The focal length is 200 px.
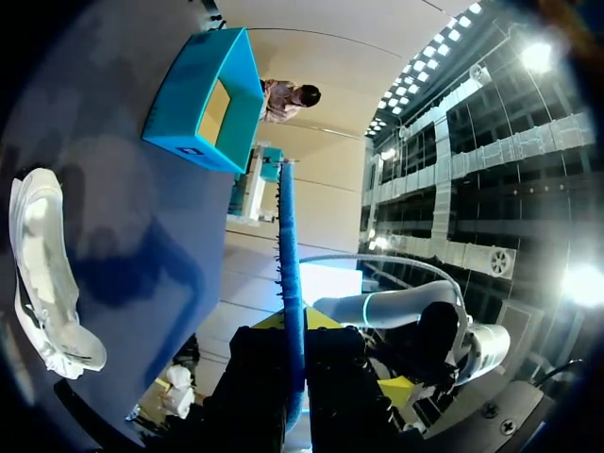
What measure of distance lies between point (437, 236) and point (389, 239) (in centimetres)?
187.3

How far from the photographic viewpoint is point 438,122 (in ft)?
12.132

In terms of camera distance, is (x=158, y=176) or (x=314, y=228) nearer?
(x=158, y=176)

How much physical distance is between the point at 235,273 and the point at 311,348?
2.237m

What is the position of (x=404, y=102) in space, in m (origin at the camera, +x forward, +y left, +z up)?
(4.362, -3.060, 3.776)

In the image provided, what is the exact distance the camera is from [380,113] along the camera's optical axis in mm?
5131

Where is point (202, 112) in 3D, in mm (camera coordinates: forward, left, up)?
(267, 166, 202)

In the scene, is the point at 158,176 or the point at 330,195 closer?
the point at 158,176

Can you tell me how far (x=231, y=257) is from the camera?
2174 mm

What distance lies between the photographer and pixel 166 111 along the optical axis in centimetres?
26.4

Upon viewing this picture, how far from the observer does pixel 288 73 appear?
1669mm

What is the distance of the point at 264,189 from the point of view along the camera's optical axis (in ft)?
7.321

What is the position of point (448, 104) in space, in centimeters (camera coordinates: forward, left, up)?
(318.6, -374.9, 320.0)

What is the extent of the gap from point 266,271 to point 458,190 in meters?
4.481

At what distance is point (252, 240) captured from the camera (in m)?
2.220

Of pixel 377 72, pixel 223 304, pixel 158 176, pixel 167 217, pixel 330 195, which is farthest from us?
pixel 330 195

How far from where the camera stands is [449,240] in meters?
3.630

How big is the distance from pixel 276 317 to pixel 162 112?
0.405 meters

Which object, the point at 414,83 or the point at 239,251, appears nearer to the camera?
the point at 239,251

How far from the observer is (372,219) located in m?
6.453

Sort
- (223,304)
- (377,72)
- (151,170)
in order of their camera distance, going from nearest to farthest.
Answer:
(151,170)
(377,72)
(223,304)

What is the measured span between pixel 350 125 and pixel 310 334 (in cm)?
283.0

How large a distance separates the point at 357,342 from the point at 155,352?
0.613m
